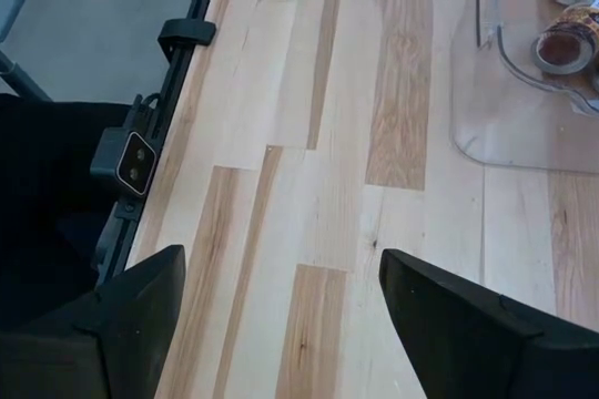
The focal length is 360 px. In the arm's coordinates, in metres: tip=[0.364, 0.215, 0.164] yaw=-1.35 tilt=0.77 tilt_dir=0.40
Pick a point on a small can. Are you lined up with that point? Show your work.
Small can: at (567, 45)
Spot straight below the gripper: (305, 316)
Offset right in the image: about 0.215 m
Offset up in the image: about 0.197 m
Image right, in the arm's axes = (cos(yaw), sin(yaw)) = (cos(-1.35), sin(-1.35)) = (0.219, -0.976)
Image up, in the arm's axes = (-sin(yaw), cos(yaw)) = (0.976, 0.219)
Move = offset right * image right + offset up * image up = 0.215 * (0.219, -0.976) + 0.197 * (0.976, 0.219) = (0.239, -0.167) m
Target = tip + move = (0.364, 0.215) + (0.239, -0.167) = (0.603, 0.048) m
Distance to move = sqrt(0.239^2 + (-0.167)^2) = 0.292 m
Lined up (within 0.02 m)? 0.292 >= 0.02, so no
